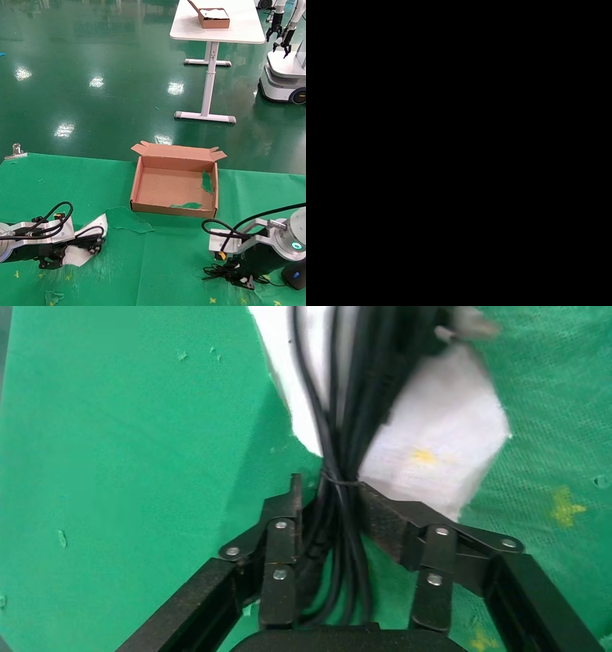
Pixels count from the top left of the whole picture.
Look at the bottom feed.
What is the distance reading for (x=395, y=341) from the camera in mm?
145

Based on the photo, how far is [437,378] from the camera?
14.8 centimetres

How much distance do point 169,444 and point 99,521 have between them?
102 millimetres

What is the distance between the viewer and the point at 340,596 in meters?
0.174

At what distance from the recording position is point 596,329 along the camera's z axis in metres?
0.125

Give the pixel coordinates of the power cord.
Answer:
(347, 414)

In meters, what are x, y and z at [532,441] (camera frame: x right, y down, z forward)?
(0.100, -0.018, 0.138)

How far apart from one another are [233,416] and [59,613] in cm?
26.8

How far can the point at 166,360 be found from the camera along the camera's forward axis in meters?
0.205

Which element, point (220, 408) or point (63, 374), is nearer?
point (220, 408)

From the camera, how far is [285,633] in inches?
2.89

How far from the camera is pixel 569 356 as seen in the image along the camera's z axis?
129 millimetres

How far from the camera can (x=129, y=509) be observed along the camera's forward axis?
237 mm

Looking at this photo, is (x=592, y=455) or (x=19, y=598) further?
(x=19, y=598)

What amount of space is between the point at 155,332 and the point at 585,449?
9.65 inches

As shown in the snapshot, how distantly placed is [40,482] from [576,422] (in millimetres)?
378

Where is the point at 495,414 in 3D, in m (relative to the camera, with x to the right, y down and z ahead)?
(0.085, -0.031, 0.141)

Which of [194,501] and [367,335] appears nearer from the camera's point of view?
[367,335]
